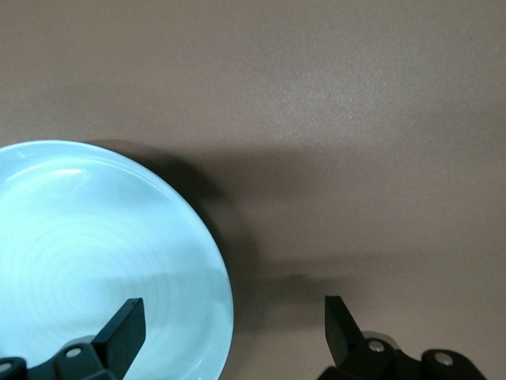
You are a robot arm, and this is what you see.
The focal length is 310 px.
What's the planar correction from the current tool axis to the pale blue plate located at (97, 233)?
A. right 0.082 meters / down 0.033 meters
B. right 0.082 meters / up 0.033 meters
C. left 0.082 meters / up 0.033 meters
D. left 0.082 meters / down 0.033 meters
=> C
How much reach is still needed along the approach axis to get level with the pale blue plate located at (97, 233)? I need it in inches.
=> 0.8 inches
